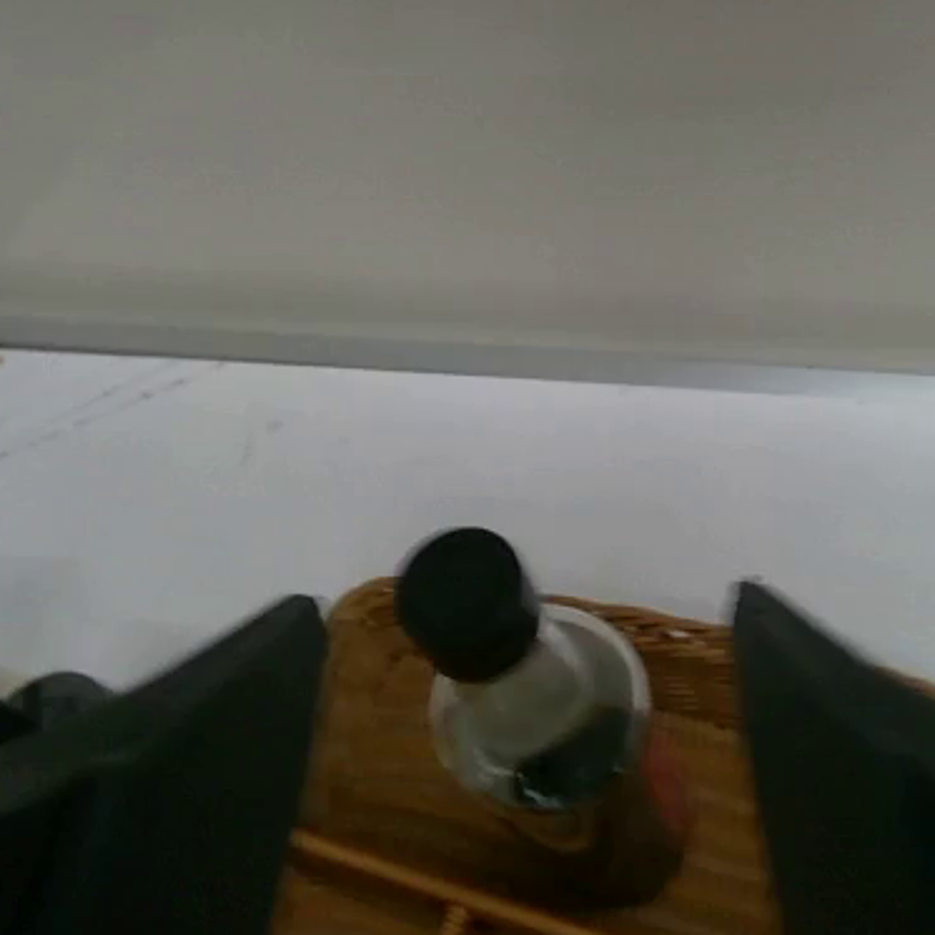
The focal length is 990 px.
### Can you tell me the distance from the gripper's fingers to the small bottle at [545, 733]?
5 inches

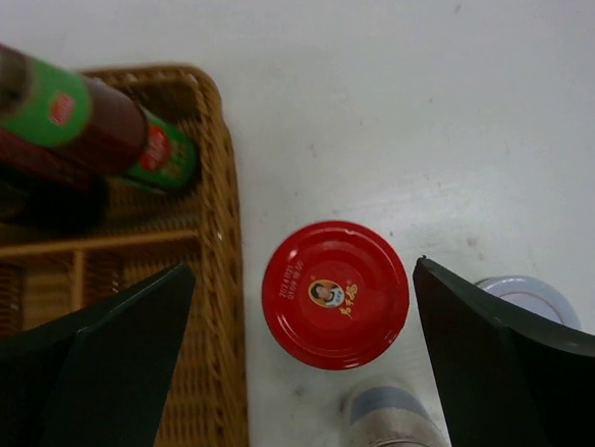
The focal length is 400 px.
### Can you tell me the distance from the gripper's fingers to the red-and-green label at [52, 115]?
6 inches

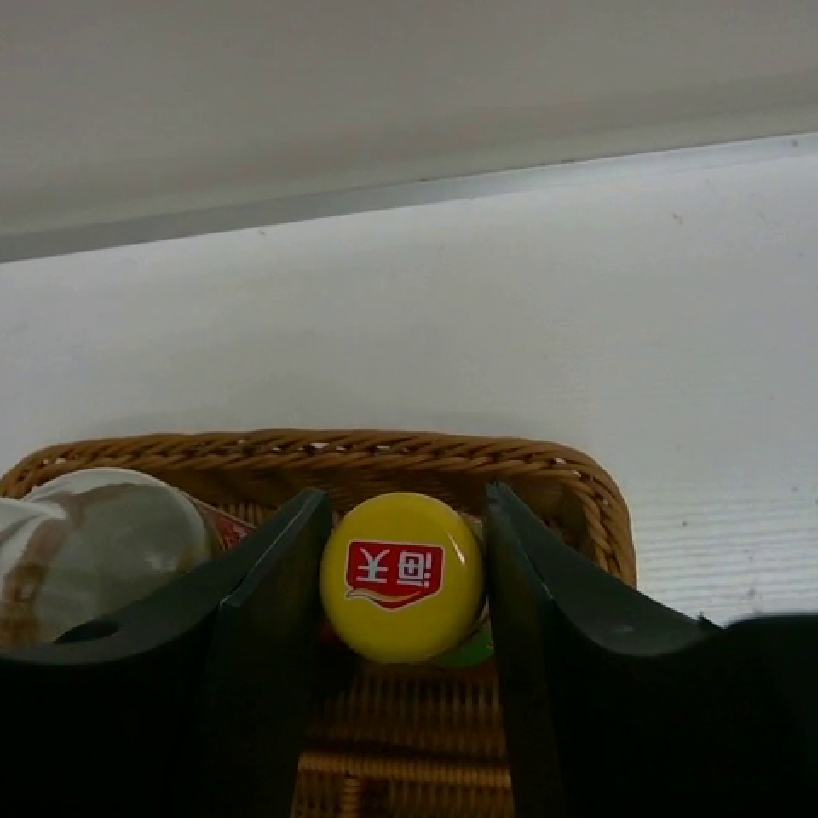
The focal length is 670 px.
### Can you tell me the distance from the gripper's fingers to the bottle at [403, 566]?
1 inch

